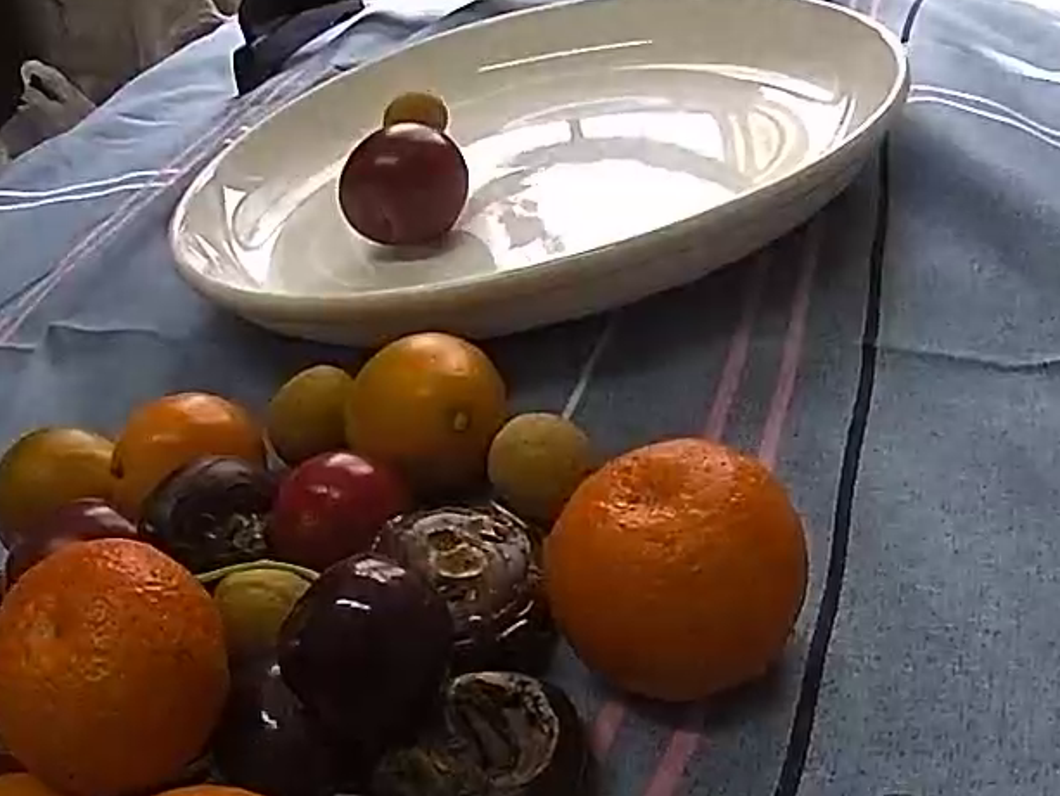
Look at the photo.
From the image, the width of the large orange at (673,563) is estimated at 0.044 m.
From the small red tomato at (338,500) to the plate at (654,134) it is 0.218 m.
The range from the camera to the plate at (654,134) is 0.362 m.
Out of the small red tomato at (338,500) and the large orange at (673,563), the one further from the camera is the small red tomato.
